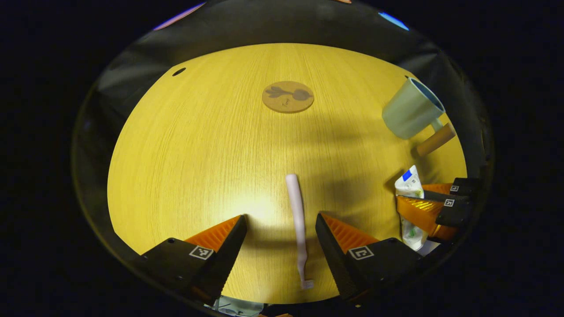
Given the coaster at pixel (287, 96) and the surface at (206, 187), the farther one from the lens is the coaster at pixel (287, 96).
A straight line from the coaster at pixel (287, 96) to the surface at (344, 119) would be 3.9 inches long.
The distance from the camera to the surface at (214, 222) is 5.6 inches.
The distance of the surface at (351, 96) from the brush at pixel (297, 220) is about 10.0 inches.
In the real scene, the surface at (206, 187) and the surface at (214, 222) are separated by 2.0 inches, point to point.
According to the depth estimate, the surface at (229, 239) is 3.7 inches from the camera.
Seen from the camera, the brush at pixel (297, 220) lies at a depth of 5.6 inches.
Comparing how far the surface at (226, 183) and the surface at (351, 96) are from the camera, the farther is the surface at (351, 96).
